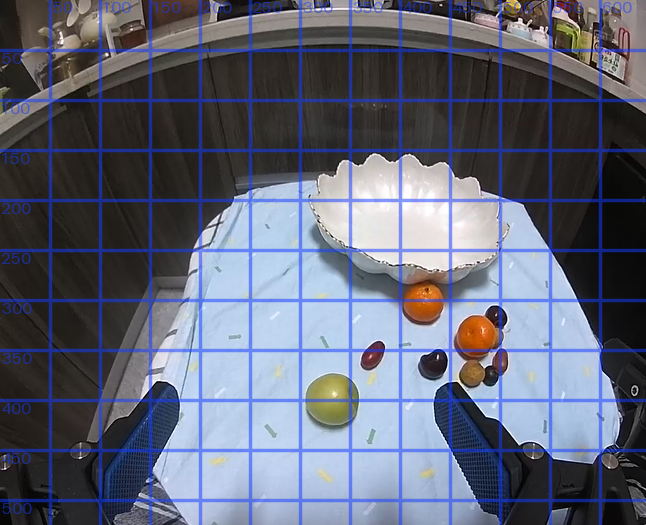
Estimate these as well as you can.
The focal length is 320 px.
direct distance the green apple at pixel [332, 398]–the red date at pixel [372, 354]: 7.9 centimetres
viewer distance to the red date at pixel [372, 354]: 31.5 centimetres
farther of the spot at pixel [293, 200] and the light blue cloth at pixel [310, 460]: the spot at pixel [293, 200]
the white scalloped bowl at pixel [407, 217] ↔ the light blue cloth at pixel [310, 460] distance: 39.4 centimetres
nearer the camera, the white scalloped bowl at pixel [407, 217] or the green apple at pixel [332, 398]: the green apple
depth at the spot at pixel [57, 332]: 53.2 centimetres
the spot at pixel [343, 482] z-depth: 22.7 centimetres
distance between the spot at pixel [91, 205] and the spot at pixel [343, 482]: 85.3 centimetres
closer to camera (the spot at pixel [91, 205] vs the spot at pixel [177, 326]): the spot at pixel [177, 326]
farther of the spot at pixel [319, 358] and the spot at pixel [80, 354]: the spot at pixel [80, 354]
